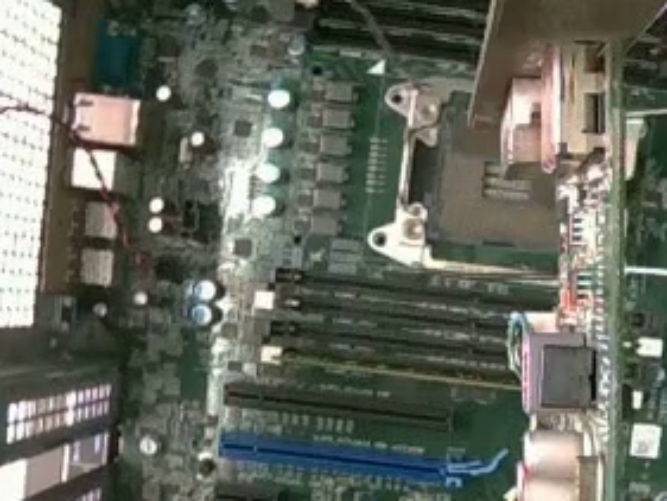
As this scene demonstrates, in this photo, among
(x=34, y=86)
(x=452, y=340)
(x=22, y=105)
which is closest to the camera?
(x=22, y=105)

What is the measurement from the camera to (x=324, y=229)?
37.4 centimetres

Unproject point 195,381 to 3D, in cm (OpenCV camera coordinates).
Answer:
(-5.4, 5.3, 38.2)

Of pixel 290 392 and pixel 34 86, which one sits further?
pixel 290 392

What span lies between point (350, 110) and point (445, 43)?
0.04 meters

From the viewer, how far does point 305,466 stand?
1.224 feet

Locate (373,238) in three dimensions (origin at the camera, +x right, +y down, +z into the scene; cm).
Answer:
(1.7, -0.4, 37.4)

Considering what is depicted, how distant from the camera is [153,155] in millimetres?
388

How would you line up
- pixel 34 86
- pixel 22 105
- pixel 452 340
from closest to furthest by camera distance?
pixel 22 105 < pixel 34 86 < pixel 452 340

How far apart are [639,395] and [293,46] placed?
7.51 inches

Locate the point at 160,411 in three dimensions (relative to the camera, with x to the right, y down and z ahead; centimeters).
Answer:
(-6.9, 6.5, 38.4)

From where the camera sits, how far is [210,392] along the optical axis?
381mm

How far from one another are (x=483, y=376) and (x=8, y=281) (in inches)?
6.81

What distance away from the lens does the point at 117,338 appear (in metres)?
0.39

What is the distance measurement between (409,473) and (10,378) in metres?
0.15

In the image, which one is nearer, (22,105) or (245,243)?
(22,105)

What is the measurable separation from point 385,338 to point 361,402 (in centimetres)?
2.7

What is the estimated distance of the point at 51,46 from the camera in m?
0.35

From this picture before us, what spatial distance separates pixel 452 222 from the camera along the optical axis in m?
0.37

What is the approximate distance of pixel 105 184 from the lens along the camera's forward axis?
0.35m

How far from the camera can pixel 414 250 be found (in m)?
0.37

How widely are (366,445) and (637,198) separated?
145 mm

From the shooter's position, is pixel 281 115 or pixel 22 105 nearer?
pixel 22 105
